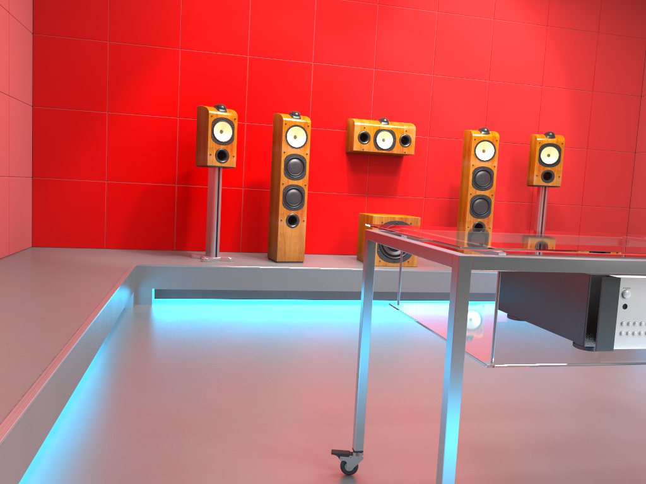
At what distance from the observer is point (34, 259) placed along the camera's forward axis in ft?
11.4

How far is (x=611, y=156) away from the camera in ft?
16.4

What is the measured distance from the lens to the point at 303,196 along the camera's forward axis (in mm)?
3895

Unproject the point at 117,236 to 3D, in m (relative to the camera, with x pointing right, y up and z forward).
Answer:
(-1.53, 0.04, 4.16)

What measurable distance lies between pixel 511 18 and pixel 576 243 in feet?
13.5

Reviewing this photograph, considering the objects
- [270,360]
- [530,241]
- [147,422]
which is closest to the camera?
[530,241]

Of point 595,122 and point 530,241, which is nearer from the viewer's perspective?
point 530,241

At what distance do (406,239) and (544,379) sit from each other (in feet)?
5.19

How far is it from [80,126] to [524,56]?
3.59 m

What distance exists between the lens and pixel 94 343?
2097 millimetres

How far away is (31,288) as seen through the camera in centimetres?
257

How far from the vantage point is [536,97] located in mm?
4786

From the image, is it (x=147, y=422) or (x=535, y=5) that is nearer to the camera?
(x=147, y=422)

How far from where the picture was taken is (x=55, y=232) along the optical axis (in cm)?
407

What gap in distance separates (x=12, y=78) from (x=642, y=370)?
3931 millimetres

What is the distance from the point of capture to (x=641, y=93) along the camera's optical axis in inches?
197

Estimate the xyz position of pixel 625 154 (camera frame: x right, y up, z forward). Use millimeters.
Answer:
(2720, 786, 5031)

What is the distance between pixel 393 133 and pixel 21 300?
2883mm

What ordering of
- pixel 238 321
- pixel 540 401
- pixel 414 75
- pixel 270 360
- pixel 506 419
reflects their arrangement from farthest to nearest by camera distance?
pixel 414 75 > pixel 238 321 > pixel 270 360 > pixel 540 401 > pixel 506 419

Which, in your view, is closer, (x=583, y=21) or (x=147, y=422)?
(x=147, y=422)

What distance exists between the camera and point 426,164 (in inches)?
182

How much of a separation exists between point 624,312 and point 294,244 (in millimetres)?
2934

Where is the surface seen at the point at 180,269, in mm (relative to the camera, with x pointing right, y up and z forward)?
(-894, -173, 3517)
